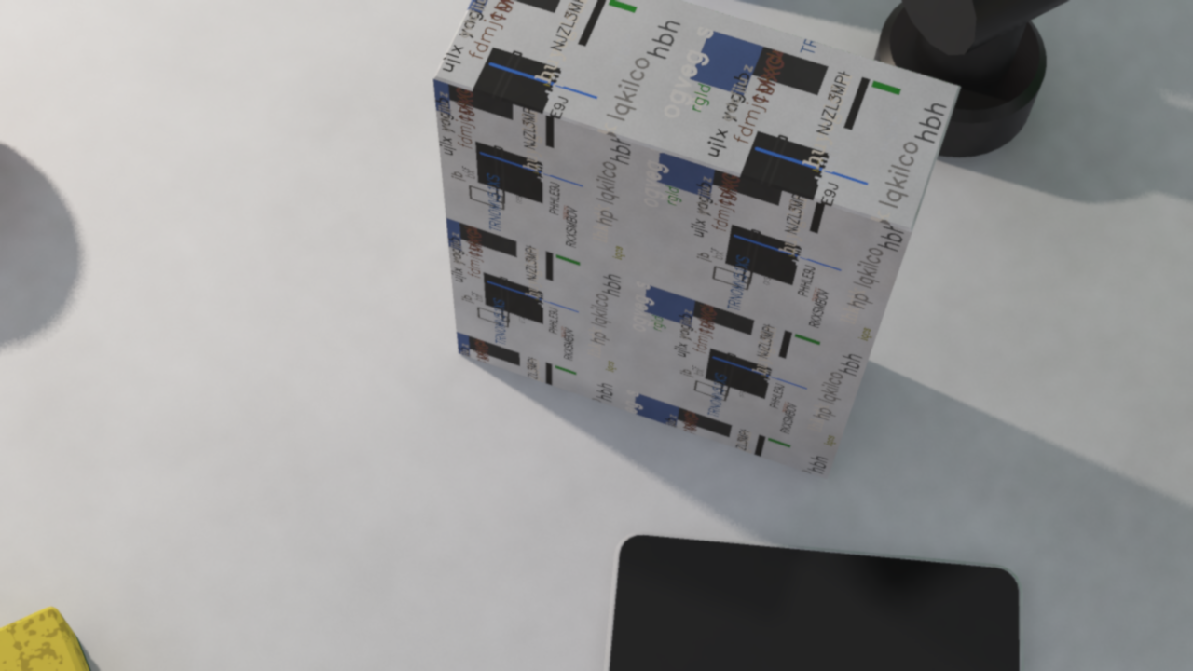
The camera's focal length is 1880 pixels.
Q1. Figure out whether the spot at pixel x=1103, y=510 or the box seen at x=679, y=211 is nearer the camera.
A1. The box seen at x=679, y=211.

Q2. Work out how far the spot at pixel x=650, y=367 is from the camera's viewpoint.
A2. Around 28.6 inches.

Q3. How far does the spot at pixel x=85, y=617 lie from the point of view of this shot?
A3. Around 28.5 inches.

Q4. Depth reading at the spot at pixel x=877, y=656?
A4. Around 28.1 inches.

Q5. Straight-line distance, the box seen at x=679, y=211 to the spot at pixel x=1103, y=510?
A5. Around 9.7 inches.

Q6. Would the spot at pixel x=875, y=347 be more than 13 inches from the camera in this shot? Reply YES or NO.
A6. YES.

